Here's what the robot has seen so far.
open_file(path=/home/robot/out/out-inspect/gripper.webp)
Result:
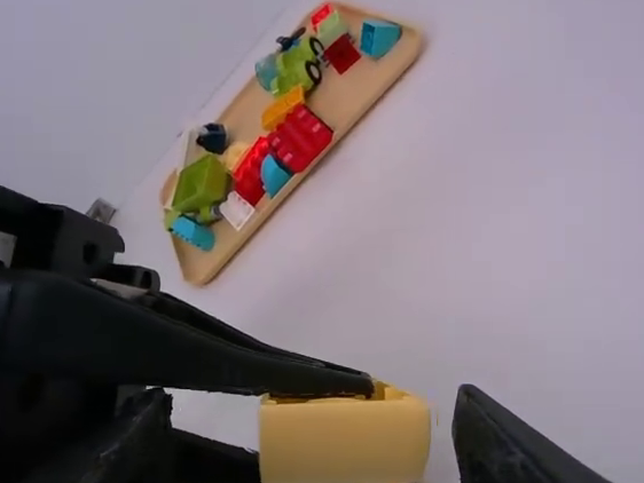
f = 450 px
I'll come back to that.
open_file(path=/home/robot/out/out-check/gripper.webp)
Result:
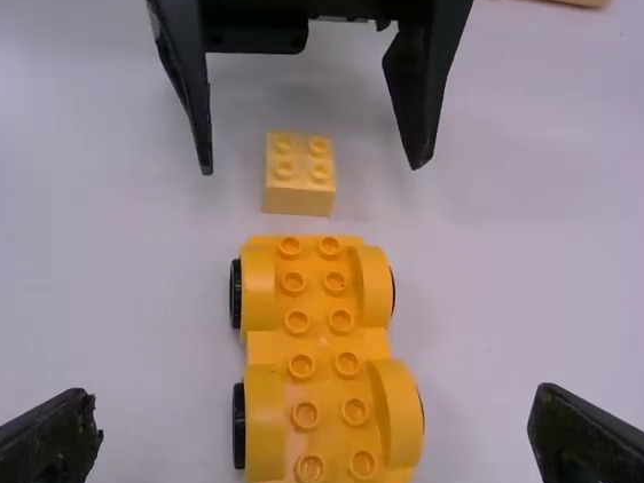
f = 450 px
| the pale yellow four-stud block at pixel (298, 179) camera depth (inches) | 8 |
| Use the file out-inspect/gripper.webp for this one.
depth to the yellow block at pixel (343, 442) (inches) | 3 |
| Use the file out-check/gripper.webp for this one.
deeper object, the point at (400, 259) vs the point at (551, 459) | point at (400, 259) |
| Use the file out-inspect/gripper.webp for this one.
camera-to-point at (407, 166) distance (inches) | 16 |
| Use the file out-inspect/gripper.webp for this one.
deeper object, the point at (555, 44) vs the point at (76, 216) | point at (555, 44) |
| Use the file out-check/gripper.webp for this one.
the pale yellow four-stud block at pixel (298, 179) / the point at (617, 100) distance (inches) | 10 |
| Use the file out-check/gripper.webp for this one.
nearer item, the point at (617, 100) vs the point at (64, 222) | point at (64, 222) |
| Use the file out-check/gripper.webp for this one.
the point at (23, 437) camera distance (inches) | 3 |
